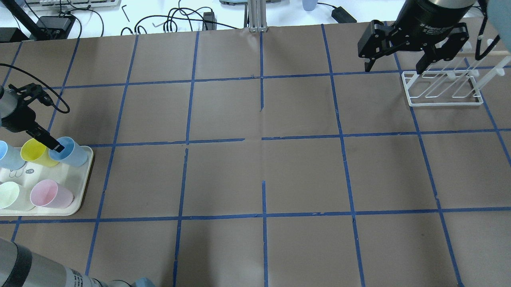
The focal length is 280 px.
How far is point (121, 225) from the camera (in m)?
0.80
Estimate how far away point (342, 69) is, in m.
0.98
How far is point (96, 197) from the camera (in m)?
0.83
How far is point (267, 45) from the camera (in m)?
1.04
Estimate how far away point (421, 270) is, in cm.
71.4
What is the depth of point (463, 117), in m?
0.88
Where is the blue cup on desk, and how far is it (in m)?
(308, 5), 1.184 m
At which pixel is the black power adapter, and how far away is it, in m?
(339, 14), 1.168 m
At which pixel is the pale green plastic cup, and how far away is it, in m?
(13, 196), 0.796 m
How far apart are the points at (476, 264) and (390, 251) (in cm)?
21.2
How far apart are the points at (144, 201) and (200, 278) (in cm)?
27.5
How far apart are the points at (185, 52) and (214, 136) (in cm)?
37.6
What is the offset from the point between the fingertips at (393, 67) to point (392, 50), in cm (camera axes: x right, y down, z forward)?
-3.5, -0.9, -6.8
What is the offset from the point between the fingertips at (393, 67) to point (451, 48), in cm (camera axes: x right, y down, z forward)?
5.4, -1.0, -7.6
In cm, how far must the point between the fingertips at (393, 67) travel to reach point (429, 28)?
14.2
